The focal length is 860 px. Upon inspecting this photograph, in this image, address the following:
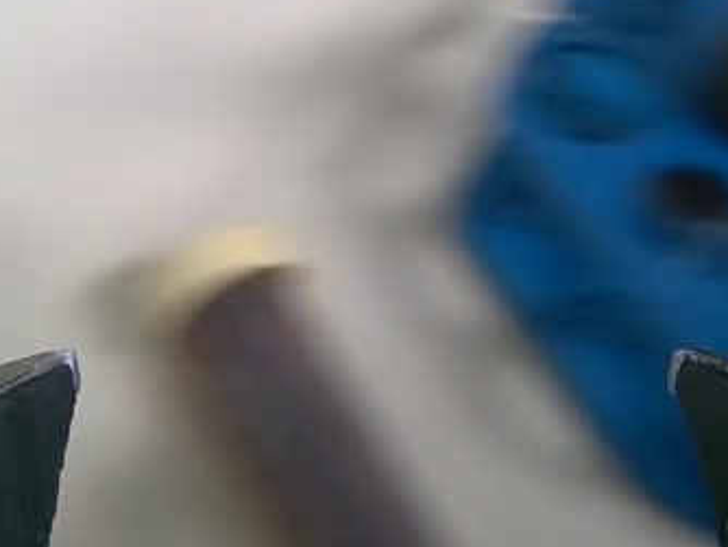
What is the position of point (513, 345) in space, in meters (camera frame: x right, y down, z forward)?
(0.033, 0.016, 0.195)

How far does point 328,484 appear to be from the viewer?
0.150 meters

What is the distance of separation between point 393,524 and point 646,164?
86mm

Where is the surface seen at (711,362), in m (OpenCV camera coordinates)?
(0.037, 0.010, 0.095)

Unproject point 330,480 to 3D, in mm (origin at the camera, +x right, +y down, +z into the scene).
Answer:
(-6, 37, 151)

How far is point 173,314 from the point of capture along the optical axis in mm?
162

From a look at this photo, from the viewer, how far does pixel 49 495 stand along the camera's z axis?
8.9cm

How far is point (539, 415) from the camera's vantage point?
7.36 inches

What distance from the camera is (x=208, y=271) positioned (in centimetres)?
16.2

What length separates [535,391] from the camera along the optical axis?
19.0 cm

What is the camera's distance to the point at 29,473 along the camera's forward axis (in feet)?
0.273

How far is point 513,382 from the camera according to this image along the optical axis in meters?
0.191

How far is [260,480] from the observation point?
0.500 ft
